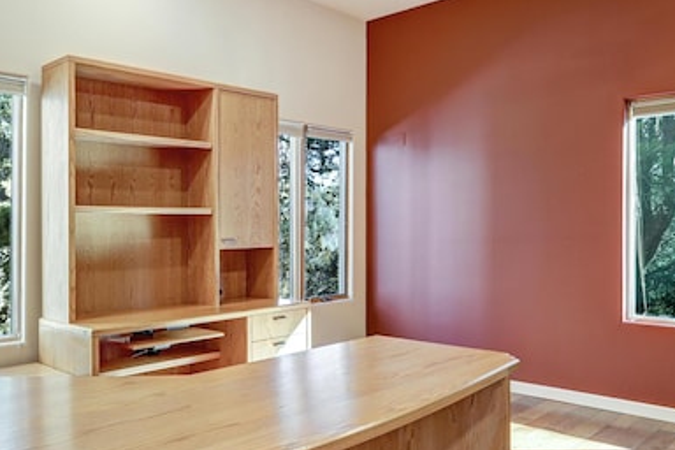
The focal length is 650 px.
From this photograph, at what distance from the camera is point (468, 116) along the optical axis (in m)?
4.94

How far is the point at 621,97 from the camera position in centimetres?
426

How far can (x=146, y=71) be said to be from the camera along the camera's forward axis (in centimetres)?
345

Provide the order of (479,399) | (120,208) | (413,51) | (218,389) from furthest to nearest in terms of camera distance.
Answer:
(413,51), (120,208), (479,399), (218,389)

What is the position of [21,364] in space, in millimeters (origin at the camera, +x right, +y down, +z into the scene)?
(-1646, 728, 3308)

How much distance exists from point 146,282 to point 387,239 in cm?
227

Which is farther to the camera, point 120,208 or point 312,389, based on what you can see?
point 120,208

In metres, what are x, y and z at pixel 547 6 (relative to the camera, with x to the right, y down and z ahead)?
(1.44, -1.50, 4.56)

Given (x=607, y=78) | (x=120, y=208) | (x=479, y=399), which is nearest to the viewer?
(x=479, y=399)

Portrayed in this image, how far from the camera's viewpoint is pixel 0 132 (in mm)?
3313

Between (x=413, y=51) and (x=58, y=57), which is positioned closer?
(x=58, y=57)

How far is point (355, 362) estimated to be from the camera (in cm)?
232

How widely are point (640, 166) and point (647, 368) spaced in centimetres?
129

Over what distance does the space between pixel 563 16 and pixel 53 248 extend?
3.56 m

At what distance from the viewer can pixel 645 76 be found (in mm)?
4178

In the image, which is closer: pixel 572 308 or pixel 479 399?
pixel 479 399

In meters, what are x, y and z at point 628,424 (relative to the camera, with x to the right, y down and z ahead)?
(1.77, 1.22, 4.03)

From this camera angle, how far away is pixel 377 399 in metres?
1.88

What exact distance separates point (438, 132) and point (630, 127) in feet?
4.51

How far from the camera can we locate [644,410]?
13.7 ft

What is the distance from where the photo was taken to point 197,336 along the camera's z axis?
11.6ft

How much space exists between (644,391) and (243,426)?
3.39 meters

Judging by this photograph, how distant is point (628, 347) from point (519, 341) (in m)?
0.72
